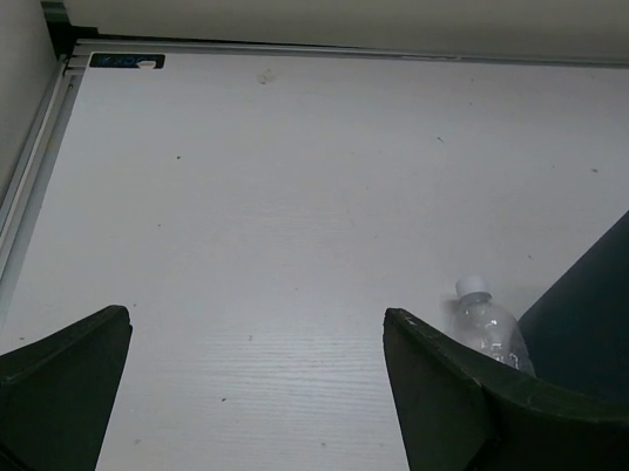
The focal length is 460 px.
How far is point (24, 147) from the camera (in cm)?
64.4
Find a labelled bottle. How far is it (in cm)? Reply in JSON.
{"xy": [484, 327], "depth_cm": 44.0}
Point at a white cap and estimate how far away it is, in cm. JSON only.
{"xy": [471, 285], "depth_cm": 46.2}
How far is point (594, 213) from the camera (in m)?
0.566
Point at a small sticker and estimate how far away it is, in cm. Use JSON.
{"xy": [100, 60], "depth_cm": 68.5}
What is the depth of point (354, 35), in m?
0.721
